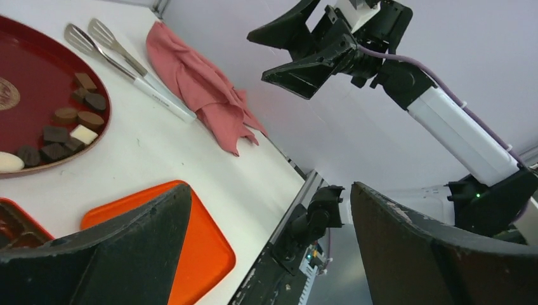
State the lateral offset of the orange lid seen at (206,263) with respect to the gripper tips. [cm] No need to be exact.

11 centimetres left

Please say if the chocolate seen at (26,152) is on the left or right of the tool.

left

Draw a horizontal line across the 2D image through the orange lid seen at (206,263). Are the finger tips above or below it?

above

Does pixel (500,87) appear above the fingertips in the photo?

yes

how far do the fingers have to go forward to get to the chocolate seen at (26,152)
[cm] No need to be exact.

14 centimetres

